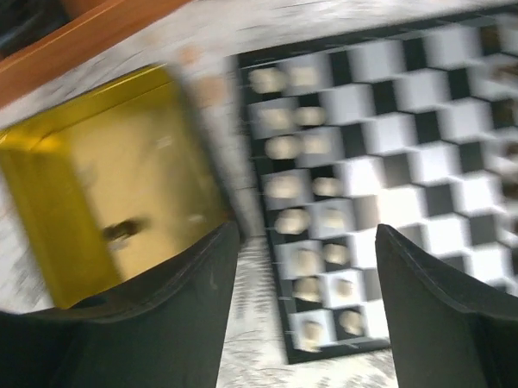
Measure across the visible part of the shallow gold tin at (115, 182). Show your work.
Real span ~ 16.5 cm
Opposite edges: (23, 223), (204, 144)
Span in pixels = sqrt((204 - 23)**2 + (223 - 144)**2) = 197 px
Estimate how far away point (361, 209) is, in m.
0.321
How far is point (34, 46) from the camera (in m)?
0.299
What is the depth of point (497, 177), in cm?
31.3
